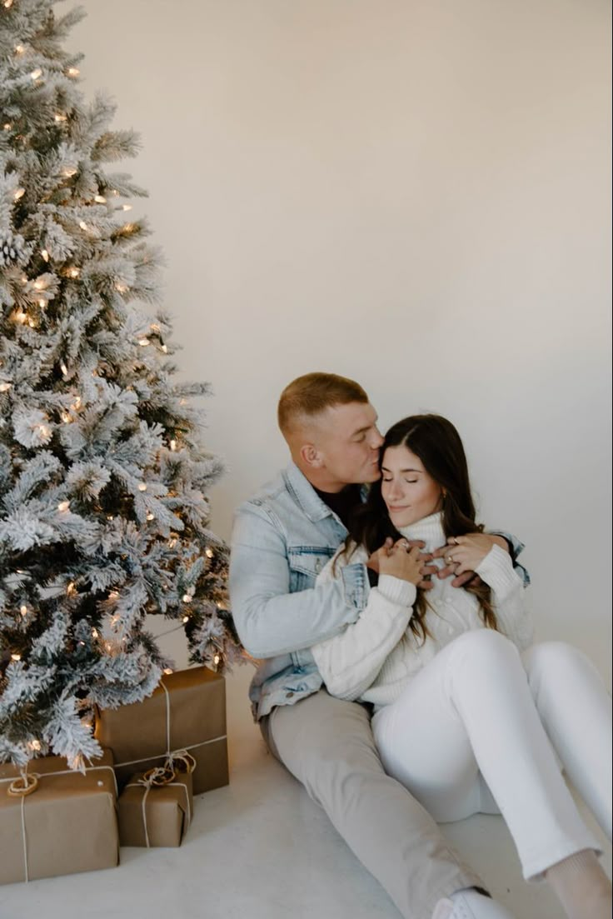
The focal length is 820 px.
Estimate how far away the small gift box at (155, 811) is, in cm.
161.2
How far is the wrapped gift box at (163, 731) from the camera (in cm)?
176.7
